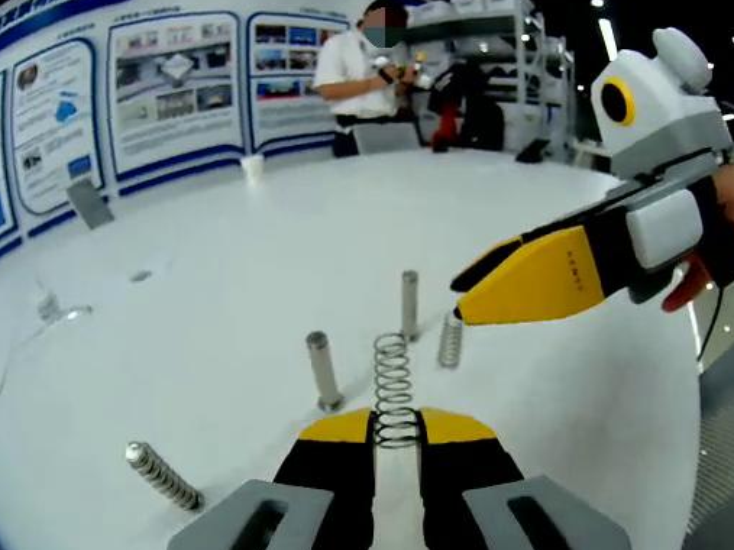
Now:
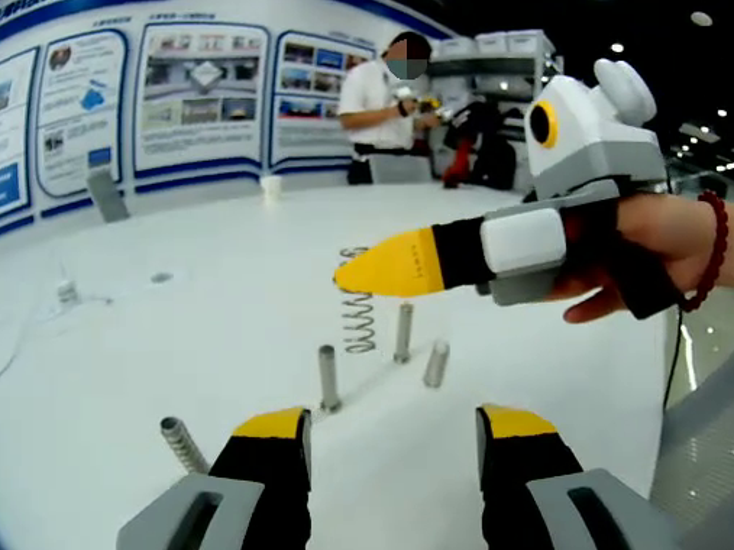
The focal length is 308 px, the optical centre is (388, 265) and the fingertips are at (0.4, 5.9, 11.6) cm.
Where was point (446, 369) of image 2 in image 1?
[462, 345]
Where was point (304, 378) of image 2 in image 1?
[298, 372]
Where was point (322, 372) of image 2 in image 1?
[314, 364]
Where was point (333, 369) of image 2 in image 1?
[328, 359]
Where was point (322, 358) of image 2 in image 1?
[312, 348]
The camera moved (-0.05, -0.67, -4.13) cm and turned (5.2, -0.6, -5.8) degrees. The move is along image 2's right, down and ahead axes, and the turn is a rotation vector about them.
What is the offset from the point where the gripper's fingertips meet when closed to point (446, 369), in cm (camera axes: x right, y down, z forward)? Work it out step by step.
Same point in image 1: (462, 345)
Lens distortion: too large to triangulate
Depth: about 26.7 cm
Right of the camera: about 5.4 cm
Down from the camera: about 9.6 cm
From the fingertips = (right, down, depth) - fingertips = (5.4, 9.6, 26.7) - (0.4, 5.9, 11.6) = (5.0, 3.7, 15.1) cm
Would closing now pinch that exact spot? no
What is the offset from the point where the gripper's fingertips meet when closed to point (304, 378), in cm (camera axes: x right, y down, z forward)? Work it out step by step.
Same point in image 1: (298, 372)
Lens distortion: small
Corrected for the turn = (298, 372) rotated by (-5.2, 0.6, 5.8) degrees = (286, 394)
Disparity in x = 286 - 304 = -18 px
Pixels from centre = 286 - 388 = -102 px
Depth = (focal length * move right - pixels from centre * move ahead) / disparity = (308 * (-0.05) - (-102) * (-4.13)) / (-18) = (-15.4 - 421.26) / (-18) = -436.66 / (-18) = 24.3 cm
Right of the camera: about -7.1 cm
Down from the camera: about 9.6 cm
From the fingertips = (right, down, depth) - fingertips = (-7.1, 9.6, 24.3) - (0.4, 5.9, 11.6) = (-7.5, 3.7, 12.7) cm
Would closing now pinch that exact spot? no
